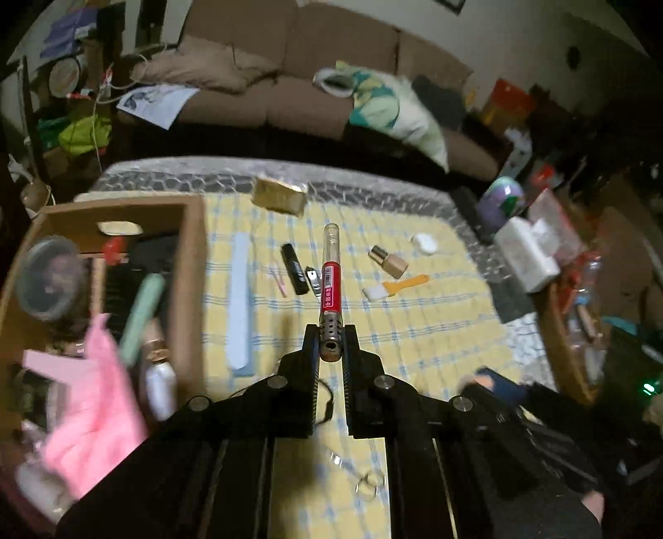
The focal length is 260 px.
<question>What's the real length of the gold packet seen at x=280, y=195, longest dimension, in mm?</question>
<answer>I'd put the gold packet seen at x=280, y=195 at 82 mm.</answer>
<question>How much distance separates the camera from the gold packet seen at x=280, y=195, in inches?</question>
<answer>It's 13.8 in away.</answer>
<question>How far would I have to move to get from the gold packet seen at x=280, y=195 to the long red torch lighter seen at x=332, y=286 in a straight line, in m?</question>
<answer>Straight line: 0.249 m.</answer>
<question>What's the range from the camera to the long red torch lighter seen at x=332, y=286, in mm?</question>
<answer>It's roughly 139 mm from the lens.</answer>
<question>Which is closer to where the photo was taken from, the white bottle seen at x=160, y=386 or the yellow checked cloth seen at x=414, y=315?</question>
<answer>The white bottle is nearer the lens.</answer>
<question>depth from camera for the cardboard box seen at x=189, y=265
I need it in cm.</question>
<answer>Somewhere near 18.0 cm.</answer>
